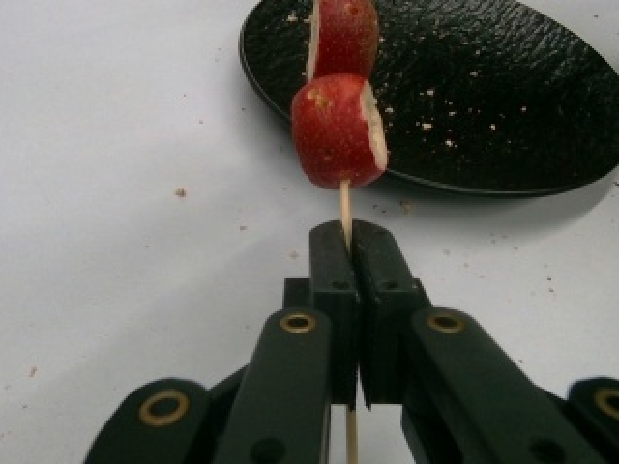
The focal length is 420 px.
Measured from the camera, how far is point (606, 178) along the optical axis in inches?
8.38

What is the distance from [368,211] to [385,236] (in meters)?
0.086

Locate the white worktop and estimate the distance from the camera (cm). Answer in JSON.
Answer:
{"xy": [68, 194], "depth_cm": 17.1}

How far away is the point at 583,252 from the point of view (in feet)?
0.594

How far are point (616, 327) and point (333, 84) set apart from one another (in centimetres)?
14.5

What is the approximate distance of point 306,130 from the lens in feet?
0.322

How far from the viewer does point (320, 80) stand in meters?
0.098

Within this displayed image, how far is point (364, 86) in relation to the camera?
0.319 feet

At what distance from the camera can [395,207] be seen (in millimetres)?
185

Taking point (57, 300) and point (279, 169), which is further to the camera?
point (279, 169)

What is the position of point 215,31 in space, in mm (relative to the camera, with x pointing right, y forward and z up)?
(-59, 261, 125)

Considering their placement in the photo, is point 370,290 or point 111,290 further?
point 111,290

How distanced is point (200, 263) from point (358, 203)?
72 millimetres

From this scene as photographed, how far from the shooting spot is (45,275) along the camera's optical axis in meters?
0.148

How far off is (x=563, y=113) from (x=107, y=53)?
0.824ft

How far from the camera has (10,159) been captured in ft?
0.588

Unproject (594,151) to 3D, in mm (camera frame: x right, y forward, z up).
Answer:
(131, 193, 37)

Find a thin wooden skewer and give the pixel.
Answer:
(343, 205)
